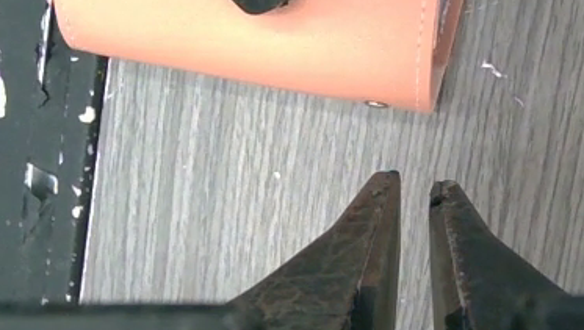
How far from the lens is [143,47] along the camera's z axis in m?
0.194

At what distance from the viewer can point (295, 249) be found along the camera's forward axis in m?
0.214

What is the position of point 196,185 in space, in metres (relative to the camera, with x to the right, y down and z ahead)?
(-0.028, 0.006, 0.219)

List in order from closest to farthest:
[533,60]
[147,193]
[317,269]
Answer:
[317,269] → [533,60] → [147,193]

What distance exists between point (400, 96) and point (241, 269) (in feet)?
0.262

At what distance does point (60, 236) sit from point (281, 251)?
72 mm

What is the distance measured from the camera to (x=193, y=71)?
0.200 metres

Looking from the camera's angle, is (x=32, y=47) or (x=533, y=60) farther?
(x=32, y=47)

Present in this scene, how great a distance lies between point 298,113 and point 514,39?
6.8 centimetres

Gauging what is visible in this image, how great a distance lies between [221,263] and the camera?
0.727 ft

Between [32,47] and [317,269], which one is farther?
[32,47]

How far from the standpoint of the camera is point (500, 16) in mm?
184

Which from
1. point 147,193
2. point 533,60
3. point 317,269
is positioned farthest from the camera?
point 147,193

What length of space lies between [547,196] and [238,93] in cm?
9.7

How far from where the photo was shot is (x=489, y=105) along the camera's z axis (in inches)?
7.47

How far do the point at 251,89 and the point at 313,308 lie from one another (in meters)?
0.135

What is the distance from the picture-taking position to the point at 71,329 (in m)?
0.037

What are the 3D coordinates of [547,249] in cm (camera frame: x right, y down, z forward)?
(7.5, 2.5, 19.2)

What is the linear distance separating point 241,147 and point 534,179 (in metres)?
0.088

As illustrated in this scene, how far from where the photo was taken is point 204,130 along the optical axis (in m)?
0.215

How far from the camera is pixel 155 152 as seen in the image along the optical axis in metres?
0.221

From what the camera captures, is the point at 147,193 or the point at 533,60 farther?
the point at 147,193

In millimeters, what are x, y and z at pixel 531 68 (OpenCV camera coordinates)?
(68, -28, 184)
